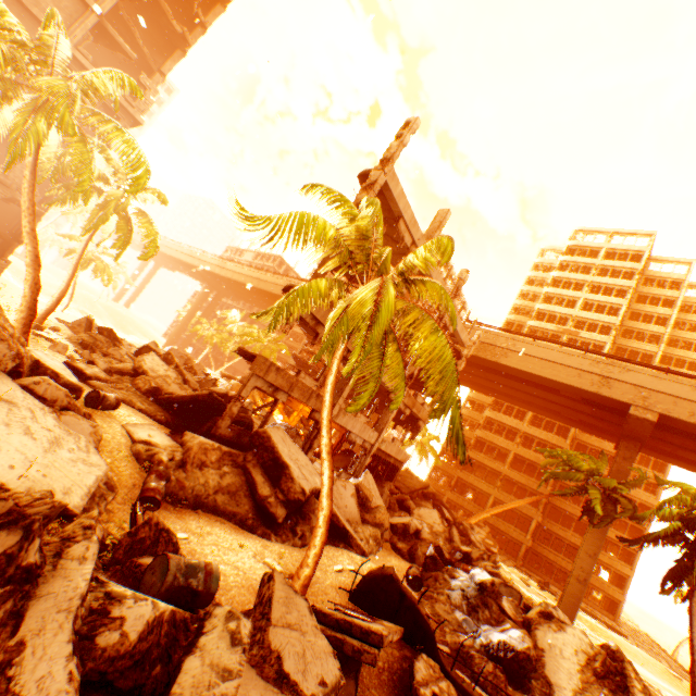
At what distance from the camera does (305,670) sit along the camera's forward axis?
4629 mm

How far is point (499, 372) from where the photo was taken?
117 ft

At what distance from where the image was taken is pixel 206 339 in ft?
201

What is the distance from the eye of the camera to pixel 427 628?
25.5 feet

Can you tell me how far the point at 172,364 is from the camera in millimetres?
17234

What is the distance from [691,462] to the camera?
30422 millimetres

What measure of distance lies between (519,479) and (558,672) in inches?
1443

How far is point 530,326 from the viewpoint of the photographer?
50.7m

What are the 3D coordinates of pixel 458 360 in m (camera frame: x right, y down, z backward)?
(8.37, 0.95, -26.38)

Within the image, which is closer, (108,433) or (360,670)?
(360,670)

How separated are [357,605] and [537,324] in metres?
50.7

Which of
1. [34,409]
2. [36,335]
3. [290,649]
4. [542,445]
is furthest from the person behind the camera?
[542,445]

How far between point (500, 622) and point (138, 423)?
42.4ft

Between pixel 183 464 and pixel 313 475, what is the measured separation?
13.8 ft

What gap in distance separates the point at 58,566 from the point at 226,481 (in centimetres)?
753

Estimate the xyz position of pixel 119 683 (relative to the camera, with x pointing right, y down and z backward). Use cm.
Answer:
(-183, 268, -278)

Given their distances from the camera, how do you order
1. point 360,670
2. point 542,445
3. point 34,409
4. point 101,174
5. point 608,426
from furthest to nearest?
1. point 542,445
2. point 608,426
3. point 101,174
4. point 34,409
5. point 360,670

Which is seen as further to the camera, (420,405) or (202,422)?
(420,405)

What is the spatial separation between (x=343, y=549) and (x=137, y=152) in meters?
16.4

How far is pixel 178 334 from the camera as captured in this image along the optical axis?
226 feet

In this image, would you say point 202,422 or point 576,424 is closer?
point 202,422

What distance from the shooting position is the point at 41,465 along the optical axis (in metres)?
5.58

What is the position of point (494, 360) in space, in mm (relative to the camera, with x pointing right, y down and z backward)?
(13831, 1183, -32906)
